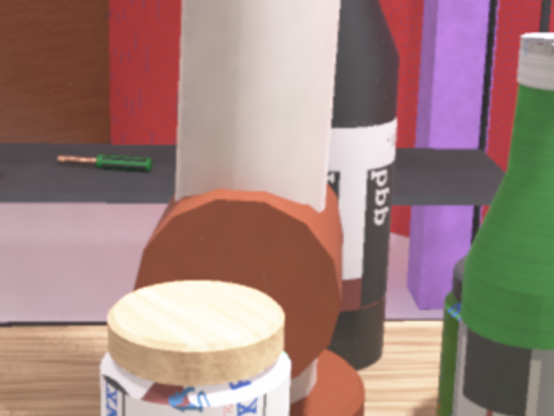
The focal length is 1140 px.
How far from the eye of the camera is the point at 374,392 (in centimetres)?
65.7

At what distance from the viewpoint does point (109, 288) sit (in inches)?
113.79

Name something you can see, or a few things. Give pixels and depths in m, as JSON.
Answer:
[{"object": "bottle", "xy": [532, 334], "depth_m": 0.436}]

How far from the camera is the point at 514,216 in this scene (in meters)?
0.438

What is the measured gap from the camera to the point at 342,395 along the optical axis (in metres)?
0.575

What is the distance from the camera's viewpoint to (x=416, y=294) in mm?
2813
